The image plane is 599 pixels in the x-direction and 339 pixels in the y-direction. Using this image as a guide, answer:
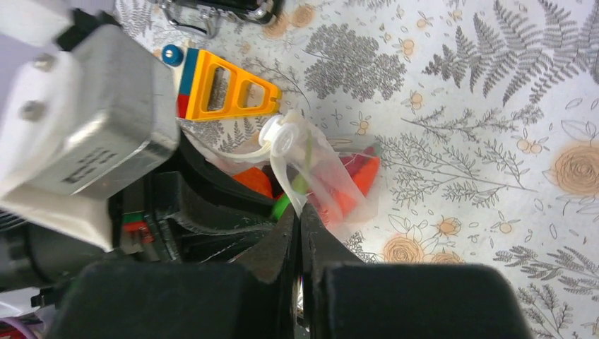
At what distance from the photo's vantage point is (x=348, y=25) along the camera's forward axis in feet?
1.17

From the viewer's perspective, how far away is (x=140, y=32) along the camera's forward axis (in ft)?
1.74

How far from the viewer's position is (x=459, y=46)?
301 millimetres

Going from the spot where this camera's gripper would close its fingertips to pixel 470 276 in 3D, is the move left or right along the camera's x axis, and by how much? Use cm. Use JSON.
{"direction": "right", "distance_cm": 1.9}

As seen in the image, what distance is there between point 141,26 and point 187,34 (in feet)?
0.40

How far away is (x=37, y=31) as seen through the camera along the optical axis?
0.301ft

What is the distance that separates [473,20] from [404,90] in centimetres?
9.1

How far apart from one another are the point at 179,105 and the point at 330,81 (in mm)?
210

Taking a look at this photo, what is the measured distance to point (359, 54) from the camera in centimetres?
34.8

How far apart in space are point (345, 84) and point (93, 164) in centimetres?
30.8

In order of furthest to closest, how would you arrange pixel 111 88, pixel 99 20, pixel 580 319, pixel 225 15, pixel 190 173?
pixel 225 15 → pixel 580 319 → pixel 190 173 → pixel 99 20 → pixel 111 88

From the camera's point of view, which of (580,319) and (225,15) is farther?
(225,15)

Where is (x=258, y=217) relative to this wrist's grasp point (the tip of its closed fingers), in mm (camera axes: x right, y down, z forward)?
(-28, 11, 53)

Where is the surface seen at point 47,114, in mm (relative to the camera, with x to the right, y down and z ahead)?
(-65, -15, 77)

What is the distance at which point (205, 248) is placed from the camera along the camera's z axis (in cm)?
18.7

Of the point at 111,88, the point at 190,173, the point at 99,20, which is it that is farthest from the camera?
the point at 190,173

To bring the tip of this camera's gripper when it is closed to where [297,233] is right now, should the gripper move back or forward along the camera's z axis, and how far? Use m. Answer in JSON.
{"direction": "back", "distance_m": 0.043}

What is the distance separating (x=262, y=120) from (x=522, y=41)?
0.950 feet

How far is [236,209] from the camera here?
0.20 meters

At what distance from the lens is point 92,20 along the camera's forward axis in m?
0.10

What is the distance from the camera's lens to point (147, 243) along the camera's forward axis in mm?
132

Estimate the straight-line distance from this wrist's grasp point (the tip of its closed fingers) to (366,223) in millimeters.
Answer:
204

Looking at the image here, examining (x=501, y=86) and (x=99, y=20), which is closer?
(x=99, y=20)

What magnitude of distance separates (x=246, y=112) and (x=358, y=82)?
0.15m

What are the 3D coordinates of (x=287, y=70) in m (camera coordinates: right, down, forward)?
(-0.020, -0.131, 0.391)

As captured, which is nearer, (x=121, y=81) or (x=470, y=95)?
(x=121, y=81)

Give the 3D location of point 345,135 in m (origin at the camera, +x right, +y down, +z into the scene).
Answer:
(0.049, -0.043, 0.352)
